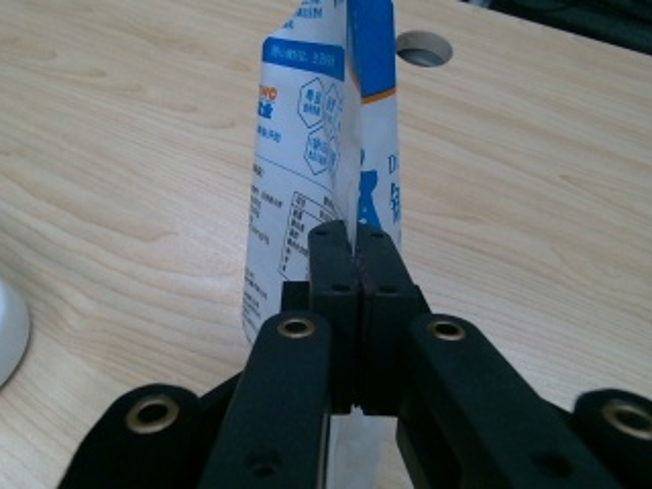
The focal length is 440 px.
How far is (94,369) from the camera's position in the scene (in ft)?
0.711

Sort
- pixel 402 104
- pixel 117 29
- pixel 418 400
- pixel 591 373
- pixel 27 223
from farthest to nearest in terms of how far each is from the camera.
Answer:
pixel 117 29
pixel 402 104
pixel 27 223
pixel 591 373
pixel 418 400

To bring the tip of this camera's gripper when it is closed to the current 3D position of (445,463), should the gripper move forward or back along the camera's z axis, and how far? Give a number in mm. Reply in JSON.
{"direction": "back", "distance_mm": 48}

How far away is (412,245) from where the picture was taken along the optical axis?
26.7 centimetres

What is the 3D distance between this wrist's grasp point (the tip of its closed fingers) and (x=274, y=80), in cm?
6.1

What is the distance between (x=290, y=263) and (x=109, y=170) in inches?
7.74

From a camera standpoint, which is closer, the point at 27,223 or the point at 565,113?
the point at 27,223

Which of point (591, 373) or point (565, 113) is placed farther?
point (565, 113)

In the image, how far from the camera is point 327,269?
0.292ft

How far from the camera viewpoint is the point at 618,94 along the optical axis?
0.350 meters

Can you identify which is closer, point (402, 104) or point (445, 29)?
point (402, 104)

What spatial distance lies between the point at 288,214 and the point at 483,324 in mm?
149

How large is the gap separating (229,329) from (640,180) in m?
0.286

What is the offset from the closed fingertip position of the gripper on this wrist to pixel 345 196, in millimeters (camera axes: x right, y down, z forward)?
(1, -19, 4)

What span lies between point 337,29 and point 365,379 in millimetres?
81

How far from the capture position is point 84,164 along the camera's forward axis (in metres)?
0.286

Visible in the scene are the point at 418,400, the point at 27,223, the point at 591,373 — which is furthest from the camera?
the point at 27,223

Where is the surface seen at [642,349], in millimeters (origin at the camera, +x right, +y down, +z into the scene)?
(168, 56, 240)

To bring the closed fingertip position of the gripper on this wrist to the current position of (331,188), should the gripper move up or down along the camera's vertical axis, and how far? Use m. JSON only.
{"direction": "up", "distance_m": 0.022}

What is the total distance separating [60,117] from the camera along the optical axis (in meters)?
0.307

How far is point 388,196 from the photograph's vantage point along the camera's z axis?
0.121 meters

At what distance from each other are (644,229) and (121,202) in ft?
1.074

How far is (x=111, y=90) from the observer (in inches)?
12.73

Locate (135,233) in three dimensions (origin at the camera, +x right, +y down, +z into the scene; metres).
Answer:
(-0.114, -0.007, 0.260)

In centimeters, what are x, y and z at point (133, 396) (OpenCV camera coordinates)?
(-2.7, 2.1, 6.0)

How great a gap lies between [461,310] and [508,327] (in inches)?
1.01

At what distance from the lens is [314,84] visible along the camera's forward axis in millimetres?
119
